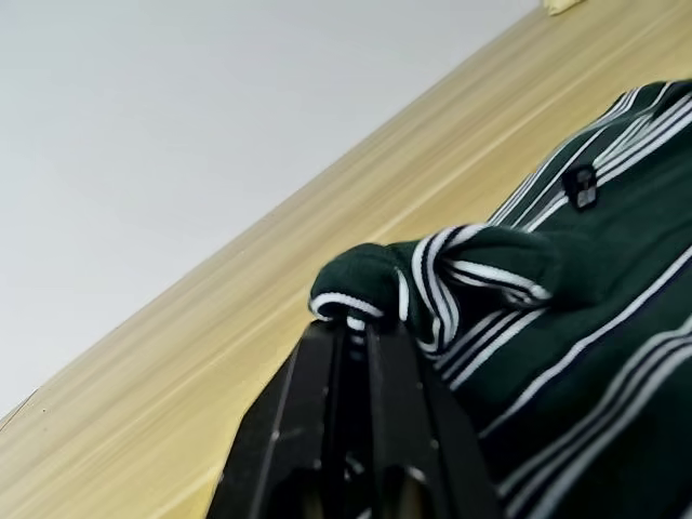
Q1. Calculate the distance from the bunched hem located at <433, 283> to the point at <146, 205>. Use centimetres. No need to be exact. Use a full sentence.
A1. The 3D distance between the bunched hem located at <433, 283> and the point at <146, 205> comes to 54 centimetres.

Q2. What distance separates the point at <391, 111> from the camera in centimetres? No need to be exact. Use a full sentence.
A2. In this image, the depth of the point at <391, 111> is roughly 55 centimetres.

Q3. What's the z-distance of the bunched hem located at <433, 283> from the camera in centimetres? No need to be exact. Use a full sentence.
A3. From the viewpoint of this photo, the bunched hem located at <433, 283> is 9 centimetres away.

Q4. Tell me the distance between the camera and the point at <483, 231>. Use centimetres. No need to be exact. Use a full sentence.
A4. From the lens, the point at <483, 231> is about 10 centimetres away.

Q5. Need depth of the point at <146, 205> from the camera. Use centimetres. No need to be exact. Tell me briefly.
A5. The depth of the point at <146, 205> is 50 centimetres.

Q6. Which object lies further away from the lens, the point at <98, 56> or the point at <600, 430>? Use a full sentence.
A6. Of the pair the point at <98, 56> and the point at <600, 430>, the one farther out is the point at <98, 56>.

